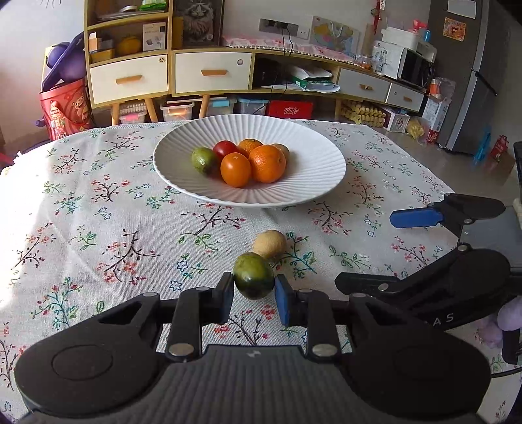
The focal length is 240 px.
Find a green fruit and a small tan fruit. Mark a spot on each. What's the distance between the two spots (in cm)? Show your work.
Green fruit: at (254, 280), depth ≈ 14.4 cm
Small tan fruit: at (270, 243), depth ≈ 18.5 cm
Difference across the image ≈ 2.3 cm
Depth difference = 18.5 − 14.4 = 4.1 cm
Total distance = √(difference across the image² + depth difference²) = √(2.3² + 4.1²) = 4.7 cm
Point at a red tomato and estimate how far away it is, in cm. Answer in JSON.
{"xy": [223, 147], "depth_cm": 25.2}
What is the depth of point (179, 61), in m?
0.852
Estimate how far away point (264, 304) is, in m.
0.168
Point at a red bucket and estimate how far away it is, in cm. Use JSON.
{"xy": [66, 108], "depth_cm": 75.9}
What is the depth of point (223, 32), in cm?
101.2
